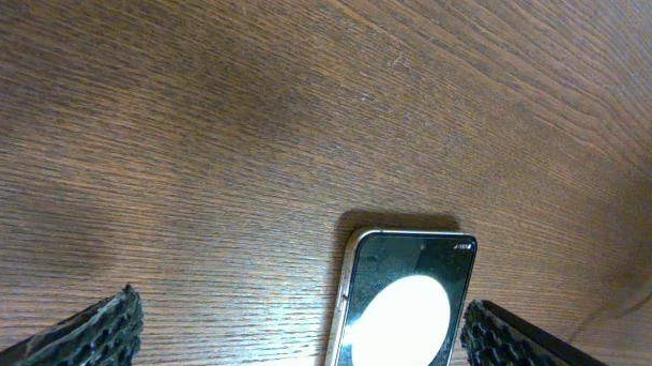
Q1. Test item: indicate whether the phone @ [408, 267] is located left or right of the gripper.
A1. right

Q2. How far past the fingertips, in the pointing direction, is the phone? Round it. Say it as you would aloud.
A2. five centimetres

